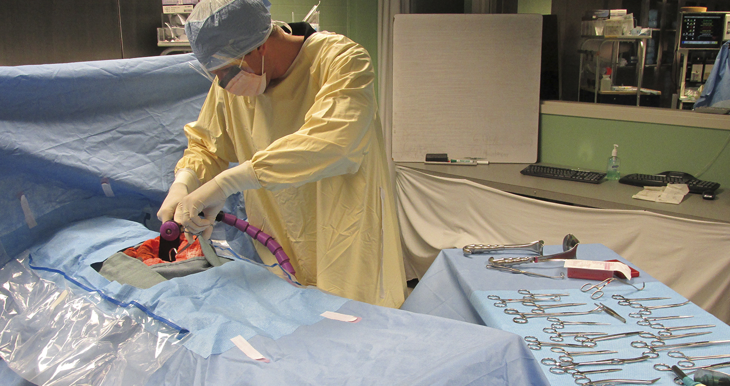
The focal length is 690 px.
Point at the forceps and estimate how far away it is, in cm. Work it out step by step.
Position in the image: (611, 361)
Edges: (543, 363), (648, 357)
Size in pixels = √((648 - 543)² + (363 - 357)²) = 105 px
Physical size ≈ 22.5 cm
Depth = focal length × physical size / size in pixels = 690 × 22.5 / 105 = 147.9 cm
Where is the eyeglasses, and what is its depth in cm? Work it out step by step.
Position in the image: (222, 72)
Edges: (190, 67), (252, 70)
Size in pixels = √((252 - 190)² + (70 - 67)²) = 62 px
Physical size ≈ 15.6 cm
Depth = focal length × physical size / size in pixels = 690 × 15.6 / 62 = 173.6 cm
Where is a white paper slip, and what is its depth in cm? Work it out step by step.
Position in the image: (600, 265)
Edges: (565, 262), (630, 269)
Size in pixels = √((630 - 565)² + (269 - 262)²) = 65 px
Physical size ≈ 17.8 cm
Depth = focal length × physical size / size in pixels = 690 × 17.8 / 65 = 189.0 cm
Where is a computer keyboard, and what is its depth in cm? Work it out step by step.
Position in the image: (670, 180)
Edges: (621, 177), (719, 184)
Size in pixels = √((719 - 621)² + (184 - 177)²) = 98 px
Physical size ≈ 38.9 cm
Depth = focal length × physical size / size in pixels = 690 × 38.9 / 98 = 273.9 cm
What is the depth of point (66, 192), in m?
2.045
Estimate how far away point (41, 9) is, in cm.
199.6
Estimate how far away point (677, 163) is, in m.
2.847
